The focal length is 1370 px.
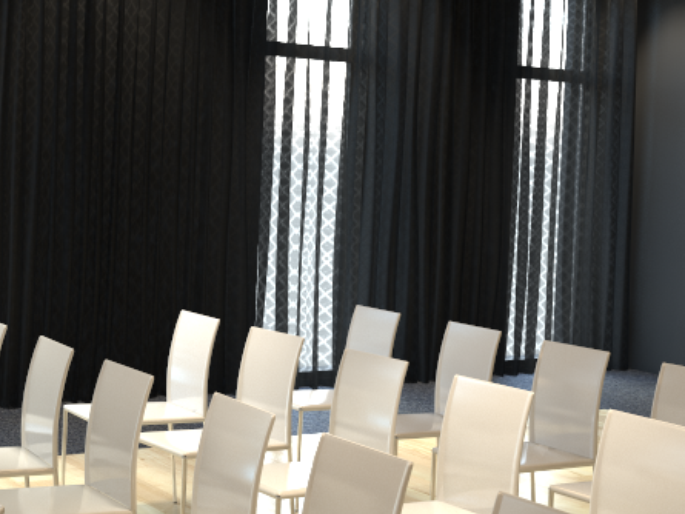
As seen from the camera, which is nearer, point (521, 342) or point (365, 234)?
point (365, 234)

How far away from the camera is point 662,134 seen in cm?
1088

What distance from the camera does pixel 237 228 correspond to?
889 cm

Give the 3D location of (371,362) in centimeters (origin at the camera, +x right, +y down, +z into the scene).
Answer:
(10, 38, 493)

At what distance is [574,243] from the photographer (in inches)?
420

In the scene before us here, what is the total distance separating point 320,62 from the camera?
9202mm

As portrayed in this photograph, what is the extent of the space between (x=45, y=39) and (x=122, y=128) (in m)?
0.73

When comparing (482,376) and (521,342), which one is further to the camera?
(521,342)

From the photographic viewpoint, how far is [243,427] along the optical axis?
377cm

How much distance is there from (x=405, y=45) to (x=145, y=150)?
2.12m

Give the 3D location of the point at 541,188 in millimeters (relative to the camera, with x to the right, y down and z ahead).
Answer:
(1498, -520, 10340)

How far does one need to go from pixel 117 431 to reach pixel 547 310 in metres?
6.57

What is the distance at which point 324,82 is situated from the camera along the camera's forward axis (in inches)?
361

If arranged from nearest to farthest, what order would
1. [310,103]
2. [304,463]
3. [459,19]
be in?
[304,463] → [310,103] → [459,19]

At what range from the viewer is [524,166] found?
10224 mm

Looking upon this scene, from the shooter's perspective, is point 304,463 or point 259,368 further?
point 259,368

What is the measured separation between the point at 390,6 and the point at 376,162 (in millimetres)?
1109

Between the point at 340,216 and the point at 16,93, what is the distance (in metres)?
2.43

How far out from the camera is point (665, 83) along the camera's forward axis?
10851 millimetres

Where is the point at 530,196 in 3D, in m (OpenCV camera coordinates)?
(1.42, -0.46, 10.40)

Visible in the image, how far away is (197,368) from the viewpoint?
5.87 metres

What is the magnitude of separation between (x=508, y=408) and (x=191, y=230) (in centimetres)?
467

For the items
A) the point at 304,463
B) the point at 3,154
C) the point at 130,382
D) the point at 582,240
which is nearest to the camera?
the point at 130,382
